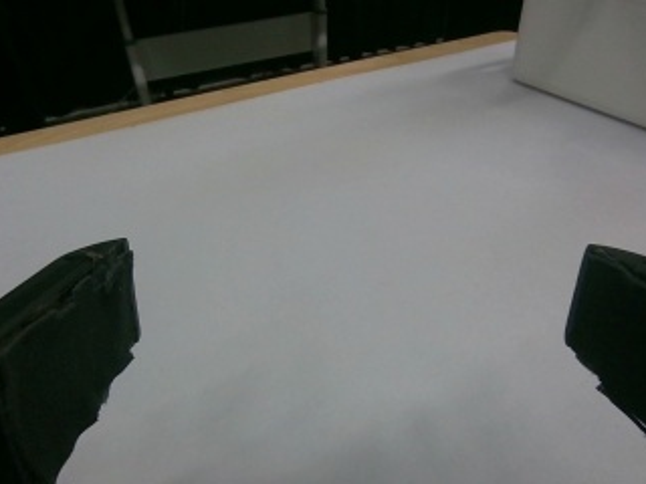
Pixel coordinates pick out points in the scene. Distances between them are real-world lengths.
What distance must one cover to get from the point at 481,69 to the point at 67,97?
187.8cm

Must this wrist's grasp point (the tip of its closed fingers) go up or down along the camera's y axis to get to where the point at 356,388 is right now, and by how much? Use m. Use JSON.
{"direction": "down", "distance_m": 0.054}

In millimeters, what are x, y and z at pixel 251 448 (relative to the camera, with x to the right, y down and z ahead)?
(-27, 79, 166)

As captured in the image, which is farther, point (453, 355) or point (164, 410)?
point (453, 355)

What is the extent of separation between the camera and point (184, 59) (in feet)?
5.384

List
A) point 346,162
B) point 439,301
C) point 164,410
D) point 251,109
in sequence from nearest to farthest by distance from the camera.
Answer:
1. point 164,410
2. point 439,301
3. point 346,162
4. point 251,109

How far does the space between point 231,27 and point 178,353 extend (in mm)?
1721

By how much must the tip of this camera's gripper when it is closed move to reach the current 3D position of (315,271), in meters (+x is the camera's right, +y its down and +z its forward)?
(-0.010, 0.008, 0.129)

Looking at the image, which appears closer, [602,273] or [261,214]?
[602,273]

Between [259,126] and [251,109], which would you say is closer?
[259,126]

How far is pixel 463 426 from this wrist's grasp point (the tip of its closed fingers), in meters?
0.100

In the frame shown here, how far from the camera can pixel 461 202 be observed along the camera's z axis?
0.293 metres

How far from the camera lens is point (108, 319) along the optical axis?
75mm

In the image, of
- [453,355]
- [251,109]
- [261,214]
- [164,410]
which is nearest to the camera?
[164,410]

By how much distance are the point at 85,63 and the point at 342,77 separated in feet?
5.470

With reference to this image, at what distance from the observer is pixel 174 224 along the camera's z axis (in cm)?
27.7

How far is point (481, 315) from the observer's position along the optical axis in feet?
0.712

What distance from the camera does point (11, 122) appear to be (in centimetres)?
150.7

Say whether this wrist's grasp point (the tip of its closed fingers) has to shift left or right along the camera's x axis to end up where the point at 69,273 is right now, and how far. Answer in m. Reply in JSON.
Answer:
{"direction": "left", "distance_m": 0.048}

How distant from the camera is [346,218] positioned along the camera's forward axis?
0.920 feet

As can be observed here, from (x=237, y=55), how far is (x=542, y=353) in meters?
1.781

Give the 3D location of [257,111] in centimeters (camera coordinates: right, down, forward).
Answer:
(-6.3, -12.4, 41.7)

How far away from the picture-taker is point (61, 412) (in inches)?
2.49

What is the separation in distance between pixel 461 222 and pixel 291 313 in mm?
126

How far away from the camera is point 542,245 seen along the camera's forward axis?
0.258 m

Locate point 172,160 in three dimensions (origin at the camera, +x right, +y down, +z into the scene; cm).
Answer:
(-12.0, -6.5, 34.6)

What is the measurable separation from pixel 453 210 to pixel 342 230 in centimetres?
7.6
